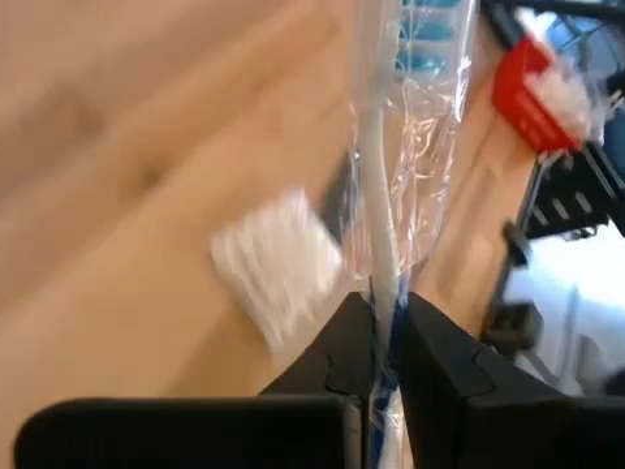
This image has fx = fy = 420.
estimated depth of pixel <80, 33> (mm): 291
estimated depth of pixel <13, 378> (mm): 226
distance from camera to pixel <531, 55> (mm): 584
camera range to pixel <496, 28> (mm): 634
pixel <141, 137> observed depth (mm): 296
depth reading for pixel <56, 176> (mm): 262
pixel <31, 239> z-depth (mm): 246
